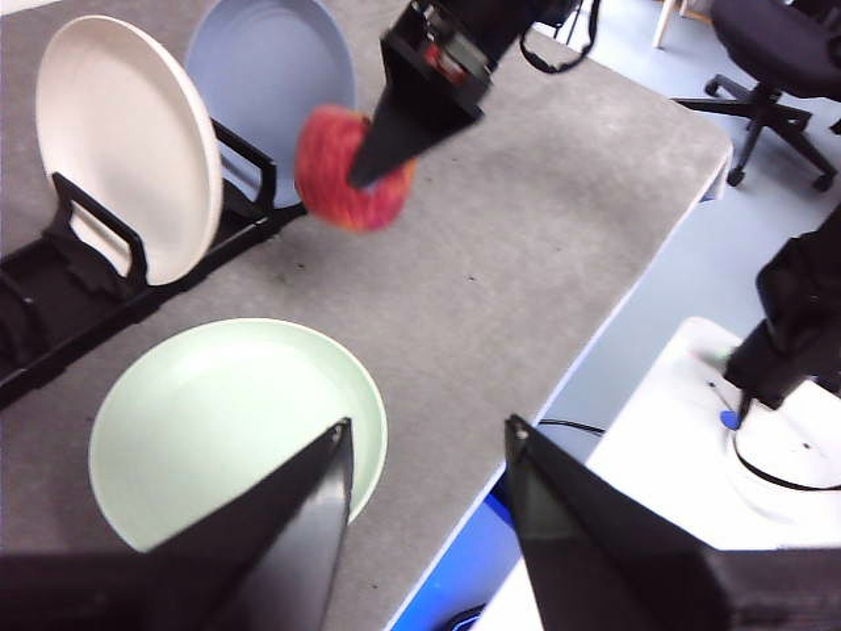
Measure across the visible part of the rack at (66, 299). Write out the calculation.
Real size ≈ 12.1 cm
Opposite edges: (68, 179), (154, 310)
Size in pixels = √((154 - 68)² + (310 - 179)²) = 157 px
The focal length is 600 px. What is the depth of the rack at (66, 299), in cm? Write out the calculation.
Depth = focal length · real size / size in pixels = 600 · 12.1 / 157 = 46.2 cm
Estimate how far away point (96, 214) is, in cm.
46.6
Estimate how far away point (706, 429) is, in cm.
52.8
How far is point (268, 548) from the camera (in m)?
0.08
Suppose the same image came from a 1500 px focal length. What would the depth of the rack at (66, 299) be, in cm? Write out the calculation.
Depth = focal length · real size / size in pixels = 1500 · 12.1 / 157 = 115.6 cm
